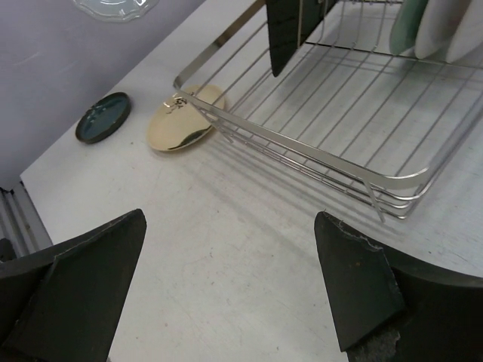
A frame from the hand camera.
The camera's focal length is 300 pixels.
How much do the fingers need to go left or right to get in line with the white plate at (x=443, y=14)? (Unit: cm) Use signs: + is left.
-18.8
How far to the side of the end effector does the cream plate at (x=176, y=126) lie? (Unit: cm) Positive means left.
10.8
